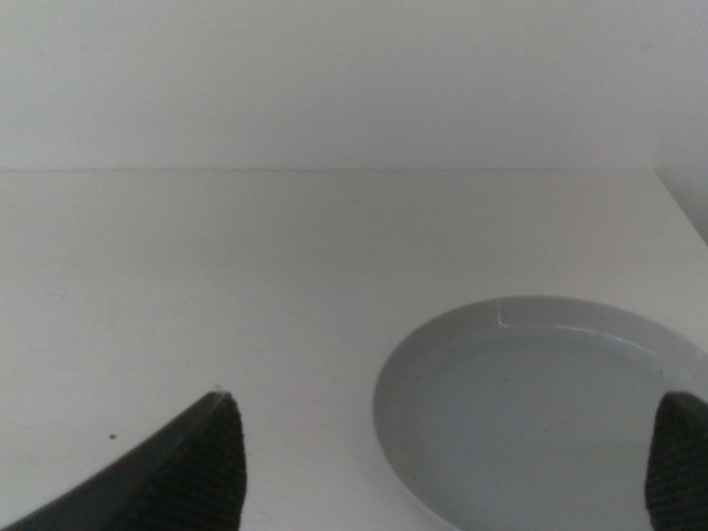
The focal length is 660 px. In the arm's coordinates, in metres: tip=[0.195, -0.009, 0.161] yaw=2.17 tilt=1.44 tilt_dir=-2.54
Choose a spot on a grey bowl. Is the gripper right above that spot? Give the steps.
Grey bowl: pixel (567, 406)
Spot straight below the gripper: below the image
Error right in the image ~ 0.074 m
Error up in the image ~ 0.189 m
Image right, in the arm's axes = (cos(yaw), sin(yaw)) = (cos(2.17), sin(2.17)) = (-0.564, 0.826)
Image up, in the arm's axes = (-sin(yaw), cos(yaw)) = (-0.826, -0.564)
Move = error right * image right + error up * image up = 0.074 * (-0.564, 0.826) + 0.189 * (-0.826, -0.564) = (-0.198, -0.045) m
New position = tip + move = (0.195, -0.009) + (-0.198, -0.045) = (-0.003, -0.054) m
Distance to move = sqrt((-0.198)**2 + (-0.045)**2) = 0.203 m
Lined up (within 0.02 m)? 0.203 >= 0.02, so no
